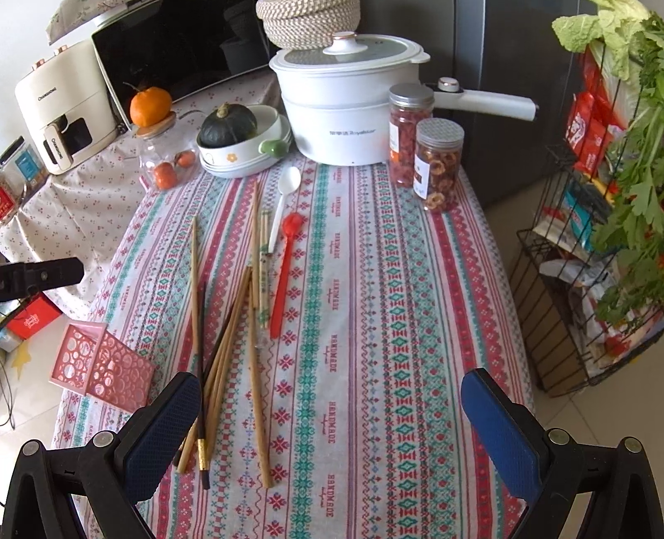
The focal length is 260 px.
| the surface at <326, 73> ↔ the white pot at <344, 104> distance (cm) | 5.3 |
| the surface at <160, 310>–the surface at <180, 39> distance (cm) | 53.3 |
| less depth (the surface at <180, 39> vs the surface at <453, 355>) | surface at <453, 355> |
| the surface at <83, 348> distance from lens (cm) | 25.7 |
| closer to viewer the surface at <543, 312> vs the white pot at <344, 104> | white pot at <344, 104> |
